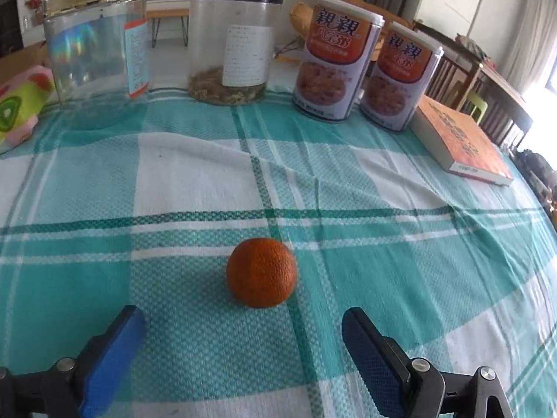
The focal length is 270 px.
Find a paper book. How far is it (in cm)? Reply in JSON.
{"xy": [462, 143], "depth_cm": 23.7}
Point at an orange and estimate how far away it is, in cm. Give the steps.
Position in the image: (261, 271)
Opposite edges: (226, 273), (297, 273)
Apparent span = 297 − 226 = 71 px
Physical span ≈ 3.1 cm
Distance = focal length × physical span ÷ apparent span = 270 × 3.1 ÷ 71 = 11.8 cm
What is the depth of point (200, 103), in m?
0.22
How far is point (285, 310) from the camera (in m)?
0.13
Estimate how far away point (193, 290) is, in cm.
12.6
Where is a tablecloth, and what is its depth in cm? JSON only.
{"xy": [202, 174], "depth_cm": 16.9}
